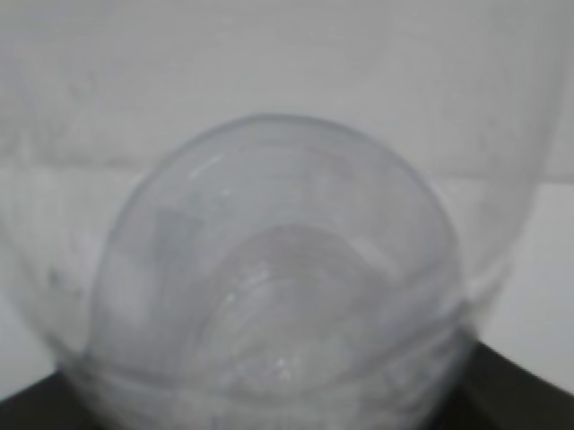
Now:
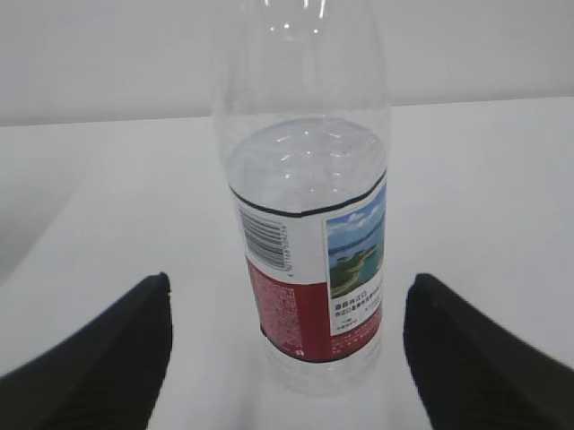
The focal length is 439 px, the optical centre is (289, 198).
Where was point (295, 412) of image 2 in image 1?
out of view
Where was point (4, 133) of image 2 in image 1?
out of view
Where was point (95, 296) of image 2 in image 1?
out of view
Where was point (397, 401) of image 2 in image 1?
out of view
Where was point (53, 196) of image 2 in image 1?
out of view
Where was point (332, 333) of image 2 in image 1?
out of view
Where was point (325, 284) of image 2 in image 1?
out of view
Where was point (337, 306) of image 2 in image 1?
out of view
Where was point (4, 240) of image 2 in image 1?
out of view
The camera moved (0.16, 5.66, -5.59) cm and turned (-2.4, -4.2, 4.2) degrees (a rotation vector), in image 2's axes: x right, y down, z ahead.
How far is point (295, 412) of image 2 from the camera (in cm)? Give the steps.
Same point in image 1: out of view, so can't triangulate
Depth by eye ≈ 21.9 cm
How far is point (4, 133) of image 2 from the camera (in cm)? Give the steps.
Same point in image 1: out of view, so can't triangulate
Depth by eye ≈ 49.2 cm
